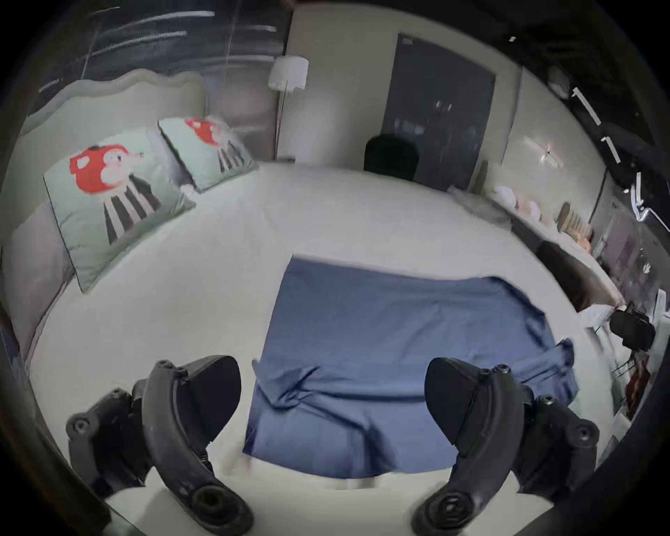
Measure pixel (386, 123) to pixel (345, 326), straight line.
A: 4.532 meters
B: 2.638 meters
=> B
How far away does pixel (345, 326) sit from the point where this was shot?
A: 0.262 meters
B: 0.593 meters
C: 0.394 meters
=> A
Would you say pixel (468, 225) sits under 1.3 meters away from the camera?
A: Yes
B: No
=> A
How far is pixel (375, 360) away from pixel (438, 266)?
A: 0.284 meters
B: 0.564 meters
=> A
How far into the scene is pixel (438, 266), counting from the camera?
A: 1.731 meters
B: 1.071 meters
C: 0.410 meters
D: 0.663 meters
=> C
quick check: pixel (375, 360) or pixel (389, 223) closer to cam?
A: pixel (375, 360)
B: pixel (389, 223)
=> A
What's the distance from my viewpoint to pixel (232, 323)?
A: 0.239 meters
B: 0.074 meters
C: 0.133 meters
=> A
